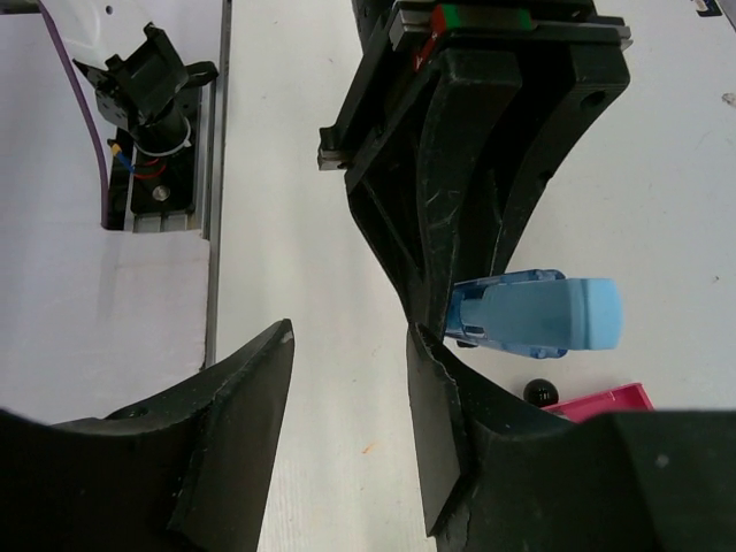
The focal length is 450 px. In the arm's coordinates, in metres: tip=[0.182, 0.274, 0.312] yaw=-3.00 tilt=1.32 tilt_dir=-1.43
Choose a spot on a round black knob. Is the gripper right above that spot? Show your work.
Round black knob: at (541, 393)
Going straight down, the gripper lands at: (352, 435)
Error right in the picture ≈ 0.167 m
Error up in the picture ≈ 0.032 m
Picture right, in the arm's axes = (cos(yaw), sin(yaw)) = (cos(-3.00), sin(-3.00)) = (-0.990, -0.141)
Picture up, in the arm's axes = (-sin(yaw), cos(yaw)) = (0.141, -0.990)
Move = error right × picture right + error up × picture up = 0.167 × (-0.990, -0.141) + 0.032 × (0.141, -0.990) = (-0.161, -0.055) m
Target = tip + move = (0.182, 0.274) + (-0.161, -0.055) = (0.021, 0.219) m
Length of the move = √((-0.161)² + (-0.055)²) = 0.170 m
Lined up (within 0.02 m)? 0.170 ≥ 0.02, so no
